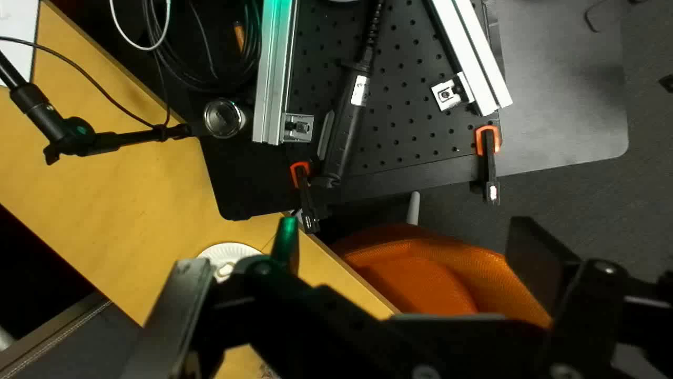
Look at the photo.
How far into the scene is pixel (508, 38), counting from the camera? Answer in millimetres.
About 500 millimetres from the camera.
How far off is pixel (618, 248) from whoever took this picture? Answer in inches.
55.9 inches.
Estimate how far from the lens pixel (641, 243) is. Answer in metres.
It's roughly 1.399 metres from the lens.
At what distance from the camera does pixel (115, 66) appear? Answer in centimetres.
76.9 centimetres or so.
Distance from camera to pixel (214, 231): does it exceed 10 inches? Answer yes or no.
yes
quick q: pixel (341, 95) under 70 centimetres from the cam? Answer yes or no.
yes
